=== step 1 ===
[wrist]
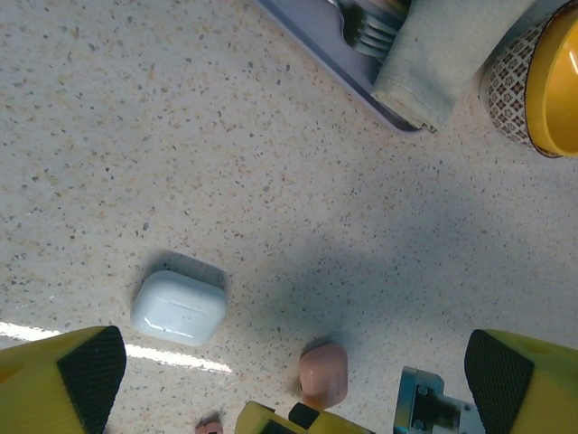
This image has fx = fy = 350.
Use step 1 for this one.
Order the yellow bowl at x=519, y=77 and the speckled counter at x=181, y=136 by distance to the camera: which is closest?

The speckled counter.

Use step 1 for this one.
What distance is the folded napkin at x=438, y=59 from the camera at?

24.5cm.

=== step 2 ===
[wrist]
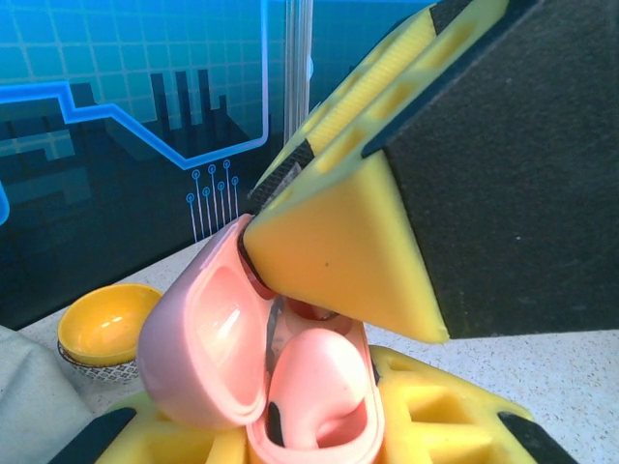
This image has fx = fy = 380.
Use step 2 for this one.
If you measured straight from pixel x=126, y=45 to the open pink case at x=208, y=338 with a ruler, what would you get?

57.3cm.

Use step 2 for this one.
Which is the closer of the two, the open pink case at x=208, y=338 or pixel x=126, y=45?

The open pink case at x=208, y=338.

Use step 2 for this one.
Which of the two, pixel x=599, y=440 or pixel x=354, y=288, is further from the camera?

Pixel x=599, y=440.

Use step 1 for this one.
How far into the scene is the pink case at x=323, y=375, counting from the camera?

29.7cm.

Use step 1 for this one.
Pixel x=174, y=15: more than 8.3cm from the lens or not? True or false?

True.

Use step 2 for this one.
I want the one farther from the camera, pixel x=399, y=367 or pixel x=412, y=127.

Pixel x=399, y=367.

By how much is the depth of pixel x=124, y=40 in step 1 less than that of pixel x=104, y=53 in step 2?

28.6cm.

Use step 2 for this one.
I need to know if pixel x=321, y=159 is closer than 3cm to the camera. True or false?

False.

